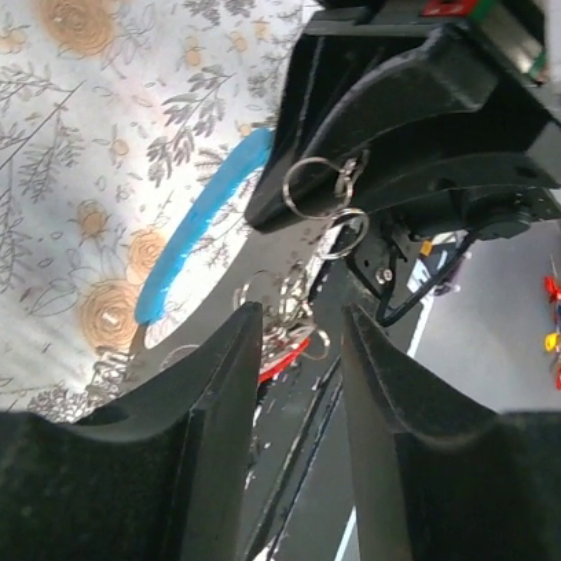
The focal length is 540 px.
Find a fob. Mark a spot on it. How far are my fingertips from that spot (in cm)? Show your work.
Where the fingertips would meet: pixel (297, 309), depth ≈ 14.9 cm
Fob: pixel (198, 228), depth ≈ 26.8 cm
Forward = object depth − fingertip depth = 26.8 − 14.9 = 11.9 cm
Right of the fingertips ≈ -5.3 cm
Down from the fingertips ≈ -2.5 cm
Straight-line distance = √(forward² + right² + down²) = √(11.9² + (-5.3)² + (-2.5)²) = 13.3 cm
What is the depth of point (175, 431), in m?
0.063
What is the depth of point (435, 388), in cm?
8.7
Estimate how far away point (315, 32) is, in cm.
19.3
